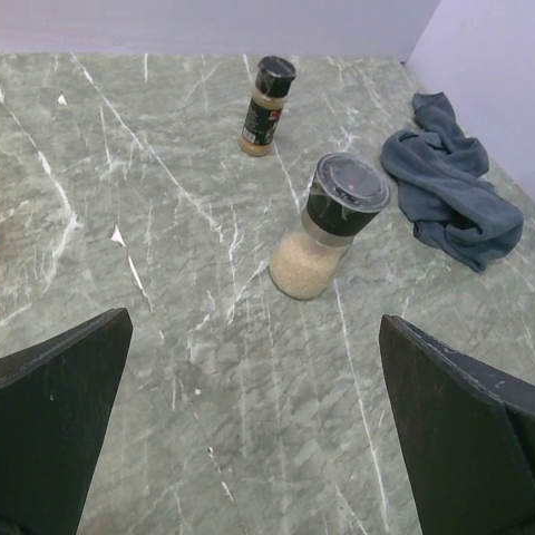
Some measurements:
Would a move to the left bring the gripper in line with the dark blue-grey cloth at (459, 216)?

No.

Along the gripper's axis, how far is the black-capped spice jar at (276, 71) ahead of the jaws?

Roughly 35.4 centimetres.

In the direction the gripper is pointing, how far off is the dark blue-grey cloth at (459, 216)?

Roughly 29.7 centimetres.

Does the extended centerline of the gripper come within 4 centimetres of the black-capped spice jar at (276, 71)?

No.

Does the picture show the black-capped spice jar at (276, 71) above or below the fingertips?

Above.

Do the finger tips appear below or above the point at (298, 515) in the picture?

Above.

